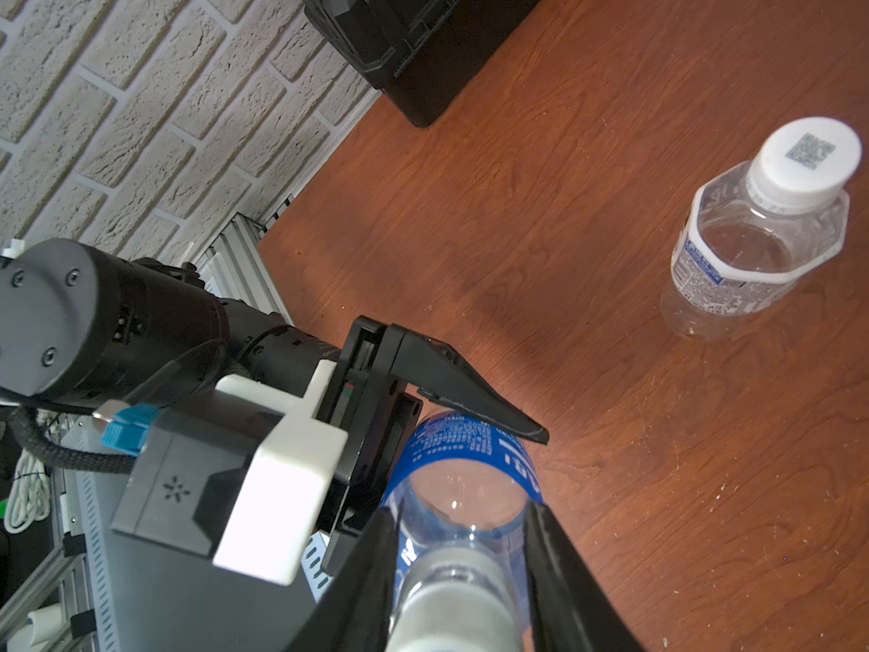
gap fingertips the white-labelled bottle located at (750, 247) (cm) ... 17.3
